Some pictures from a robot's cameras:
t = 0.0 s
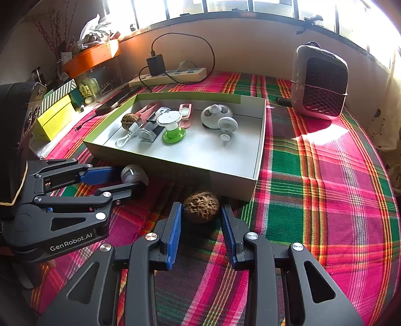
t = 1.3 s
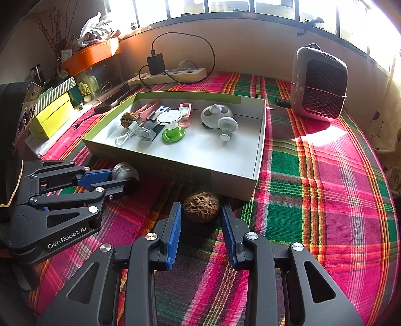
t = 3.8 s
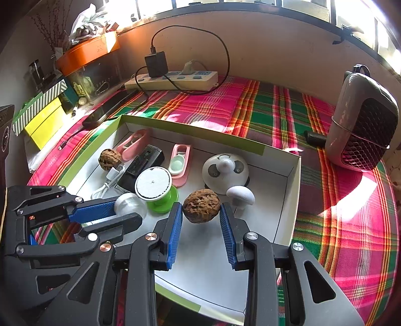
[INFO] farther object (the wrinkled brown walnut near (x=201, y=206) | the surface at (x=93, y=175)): The surface at (x=93, y=175)
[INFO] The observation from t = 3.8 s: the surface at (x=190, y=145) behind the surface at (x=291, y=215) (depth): 6.4 cm
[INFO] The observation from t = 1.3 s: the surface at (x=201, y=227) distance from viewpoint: 12.5 cm
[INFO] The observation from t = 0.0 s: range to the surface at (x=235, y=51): 36.6 cm
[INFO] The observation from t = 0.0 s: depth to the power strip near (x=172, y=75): 37.4 cm
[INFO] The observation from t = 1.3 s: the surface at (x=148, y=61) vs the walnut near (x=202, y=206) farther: The surface at (x=148, y=61)
